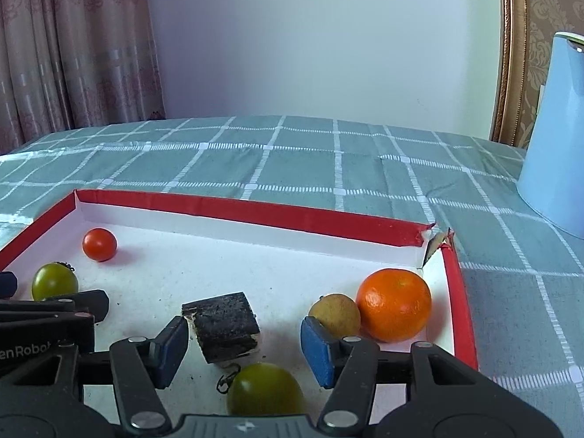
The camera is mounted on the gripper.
Prompt: If the robot clears objects from right to left in the image, which does it pick first, the orange near (393, 300) or the dark stubby cut chunk?
Response: The orange.

Prompt: Using only one horizontal arrow key, which one, right or left, walks a crosshair from the orange near (393, 300) onto the dark stubby cut chunk?
Response: Left.

